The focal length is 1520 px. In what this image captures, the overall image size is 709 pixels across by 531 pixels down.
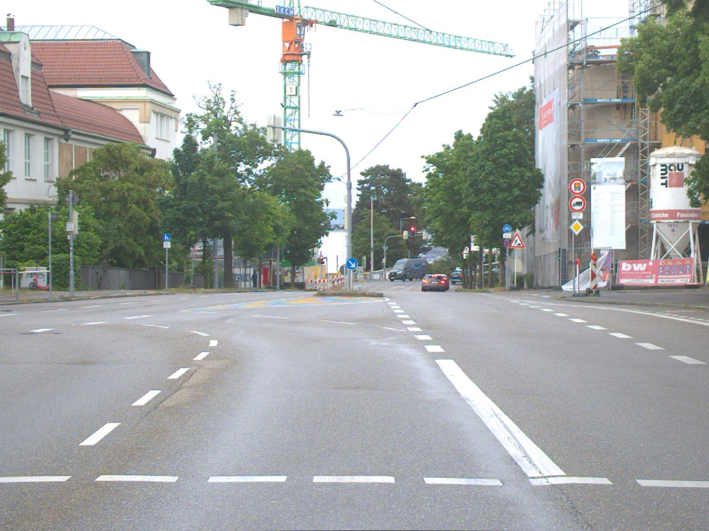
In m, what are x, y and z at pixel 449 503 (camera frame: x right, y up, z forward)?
(0.56, -1.41, 9.01)

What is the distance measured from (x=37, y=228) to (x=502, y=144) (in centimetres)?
2345

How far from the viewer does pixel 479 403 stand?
48.9 feet

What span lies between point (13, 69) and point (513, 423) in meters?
70.3

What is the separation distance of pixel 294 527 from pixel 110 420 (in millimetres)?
5458

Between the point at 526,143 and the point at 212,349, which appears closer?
the point at 212,349

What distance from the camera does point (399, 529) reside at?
8.15 metres

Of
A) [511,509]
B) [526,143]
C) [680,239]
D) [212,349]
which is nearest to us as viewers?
[511,509]

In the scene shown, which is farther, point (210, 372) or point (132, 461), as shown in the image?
point (210, 372)

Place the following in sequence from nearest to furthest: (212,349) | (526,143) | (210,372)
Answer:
(210,372)
(212,349)
(526,143)

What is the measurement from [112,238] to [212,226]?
10.5m

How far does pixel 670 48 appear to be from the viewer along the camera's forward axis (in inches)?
2063

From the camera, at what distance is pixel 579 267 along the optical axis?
247 ft

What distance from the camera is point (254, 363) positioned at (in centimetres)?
1978

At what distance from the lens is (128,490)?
9.40 meters

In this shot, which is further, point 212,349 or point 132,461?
point 212,349

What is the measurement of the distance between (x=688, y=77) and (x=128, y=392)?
39235 millimetres

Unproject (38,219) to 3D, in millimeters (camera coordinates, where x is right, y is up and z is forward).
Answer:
(-14237, 2084, 68616)

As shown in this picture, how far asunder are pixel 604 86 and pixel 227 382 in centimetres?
6281

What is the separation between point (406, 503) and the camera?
903 centimetres

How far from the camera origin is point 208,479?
9.93 meters

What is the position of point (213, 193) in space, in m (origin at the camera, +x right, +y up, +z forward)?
(-7.26, 3.71, 78.34)

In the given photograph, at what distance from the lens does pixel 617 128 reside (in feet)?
252
